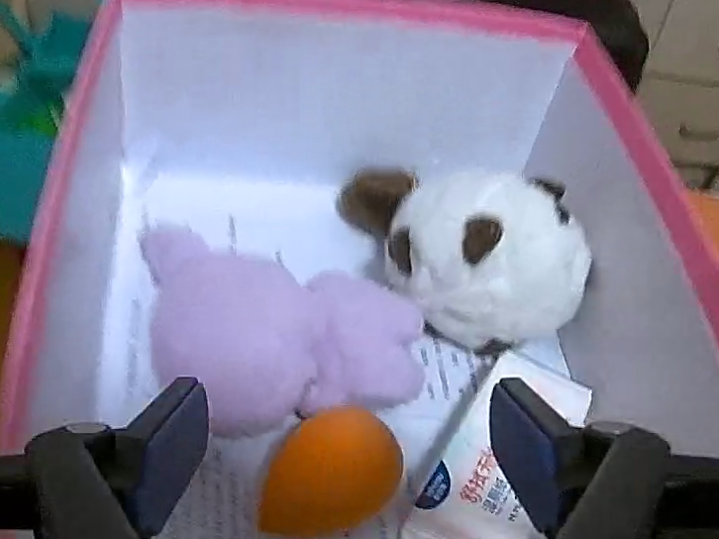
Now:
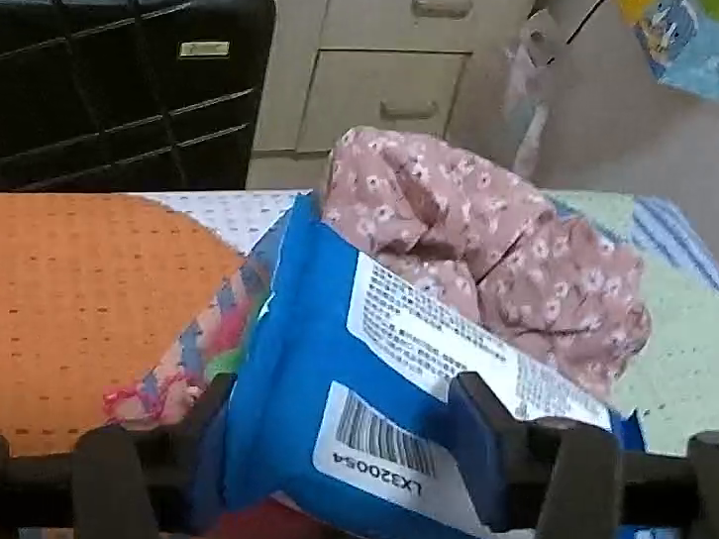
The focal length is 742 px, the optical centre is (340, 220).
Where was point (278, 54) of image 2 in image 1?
hidden
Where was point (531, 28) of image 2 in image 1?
out of view
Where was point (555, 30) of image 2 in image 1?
out of view
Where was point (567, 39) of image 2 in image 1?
out of view
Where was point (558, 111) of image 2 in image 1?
out of view
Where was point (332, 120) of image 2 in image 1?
hidden
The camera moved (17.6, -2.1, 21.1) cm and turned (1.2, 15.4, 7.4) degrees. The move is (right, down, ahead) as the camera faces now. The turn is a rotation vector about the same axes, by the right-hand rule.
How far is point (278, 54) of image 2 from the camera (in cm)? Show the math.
In image 1: hidden, so can't triangulate
Estimated depth ≈ 99.8 cm
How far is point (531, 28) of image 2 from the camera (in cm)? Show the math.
In image 1: out of view, so can't triangulate
Estimated depth ≈ 105.7 cm
